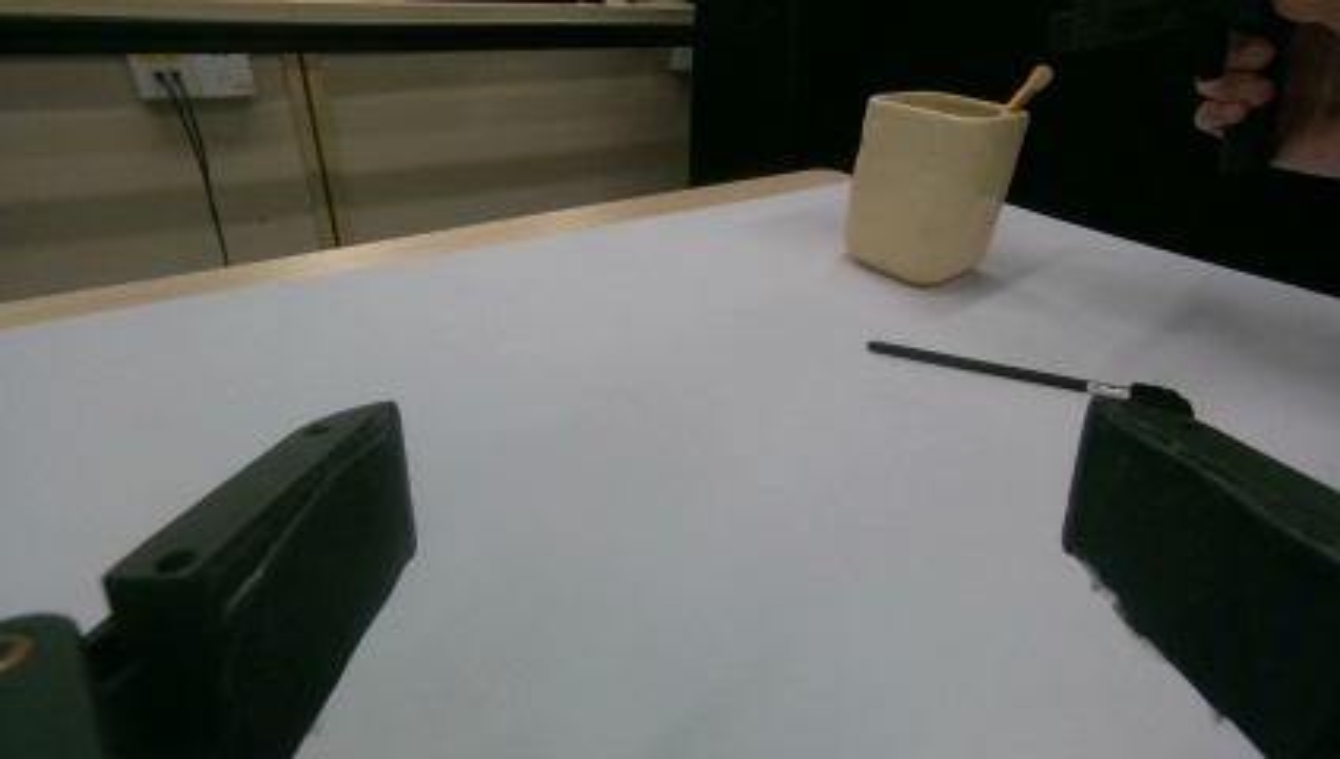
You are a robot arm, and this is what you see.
More than 5 inches wide: is that true of the cup?
no
What distance separates the brush located at (1012, 371) from the cup located at (924, 191)? Answer in inches. Leave out the unit.
5.2
Ranking the cup and the brush by distance from the camera, which comes out farther?
cup
